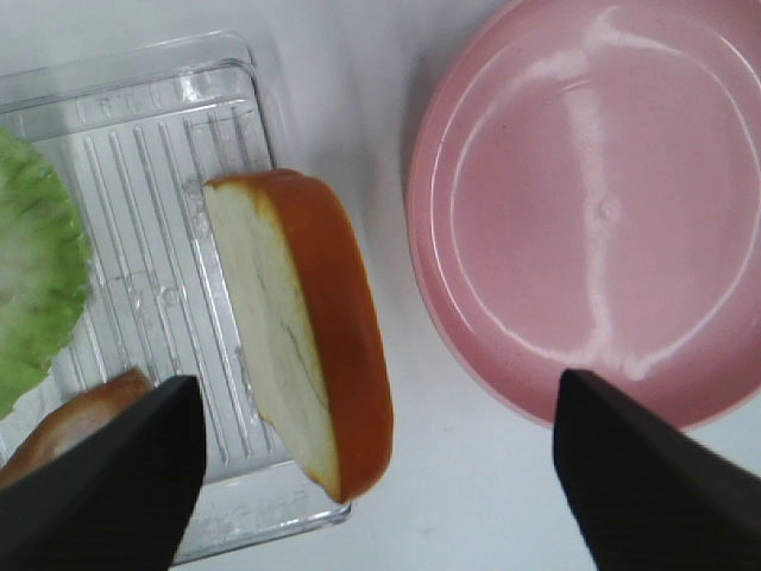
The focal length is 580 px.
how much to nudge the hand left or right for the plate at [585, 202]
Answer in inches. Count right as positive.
4.0
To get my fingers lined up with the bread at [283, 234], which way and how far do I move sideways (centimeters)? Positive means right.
-2.4
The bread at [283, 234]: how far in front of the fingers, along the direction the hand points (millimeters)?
43
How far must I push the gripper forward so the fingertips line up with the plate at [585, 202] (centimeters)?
17.3
